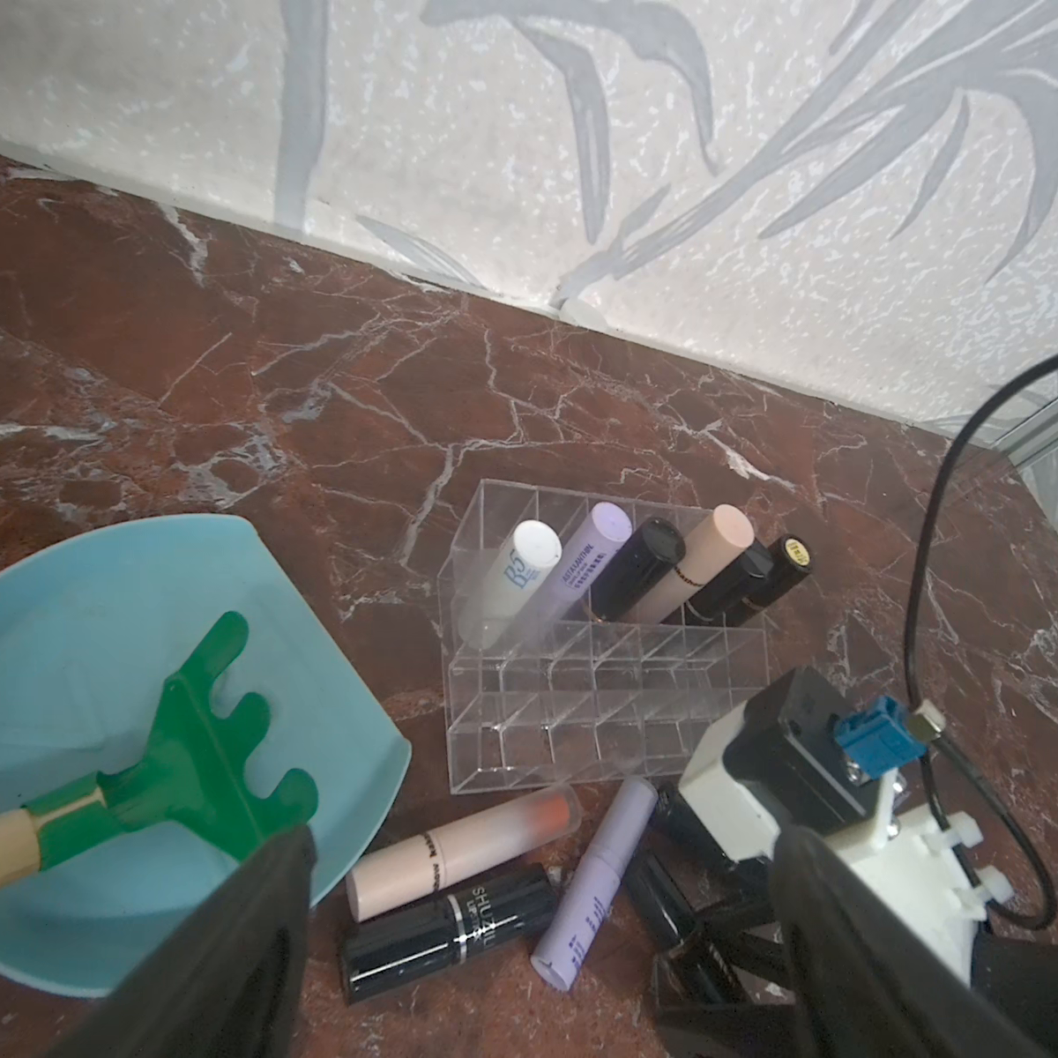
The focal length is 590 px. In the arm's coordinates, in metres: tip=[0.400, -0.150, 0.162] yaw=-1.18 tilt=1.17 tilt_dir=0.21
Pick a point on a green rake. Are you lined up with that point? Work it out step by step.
Green rake: at (189, 761)
Spot straight below the gripper: (373, 942)
Error right in the picture ≈ -0.069 m
Error up in the picture ≈ 0.046 m
Picture right, in the arm's axes = (cos(yaw), sin(yaw)) = (cos(-1.18), sin(-1.18)) = (0.381, -0.925)
Picture up, in the arm's axes = (-sin(yaw), cos(yaw)) = (0.925, 0.381)
Move = error right × picture right + error up × picture up = -0.069 × (0.381, -0.925) + 0.046 × (0.925, 0.381) = (0.016, 0.081) m
Goal = tip + move = (0.400, -0.150) + (0.016, 0.081) = (0.416, -0.069) m
Length of the move = √(0.016² + 0.081²) = 0.083 m
Lined up (within 0.02 m)? 0.083 ≥ 0.02, so no
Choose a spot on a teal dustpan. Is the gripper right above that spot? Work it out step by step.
Teal dustpan: at (63, 659)
Spot straight below the gripper: (373, 942)
Error right in the picture ≈ -0.119 m
Error up in the picture ≈ 0.075 m
Picture right, in the arm's axes = (cos(yaw), sin(yaw)) = (cos(-1.18), sin(-1.18)) = (0.381, -0.925)
Picture up, in the arm's axes = (-sin(yaw), cos(yaw)) = (0.925, 0.381)
Move = error right × picture right + error up × picture up = -0.119 × (0.381, -0.925) + 0.075 × (0.925, 0.381) = (0.024, 0.139) m
Goal = tip + move = (0.400, -0.150) + (0.024, 0.139) = (0.424, -0.011) m
Length of the move = √(0.024² + 0.139²) = 0.141 m
Lined up (within 0.02 m)? 0.141 ≥ 0.02, so no
